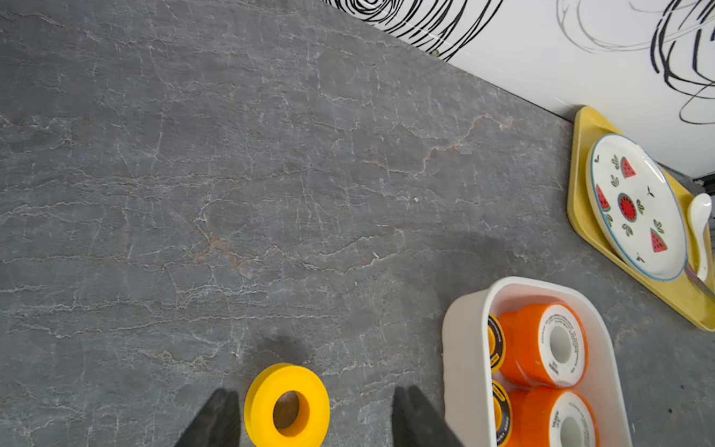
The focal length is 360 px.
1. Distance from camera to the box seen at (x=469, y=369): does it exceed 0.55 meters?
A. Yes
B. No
B. No
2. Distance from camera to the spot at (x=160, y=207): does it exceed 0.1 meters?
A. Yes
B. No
A. Yes
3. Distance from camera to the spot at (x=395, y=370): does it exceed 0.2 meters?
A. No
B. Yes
B. Yes
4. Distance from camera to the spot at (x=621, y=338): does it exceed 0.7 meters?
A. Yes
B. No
B. No
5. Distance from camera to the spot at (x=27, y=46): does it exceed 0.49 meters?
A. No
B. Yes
A. No
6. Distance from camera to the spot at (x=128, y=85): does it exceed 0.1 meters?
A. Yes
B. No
A. Yes
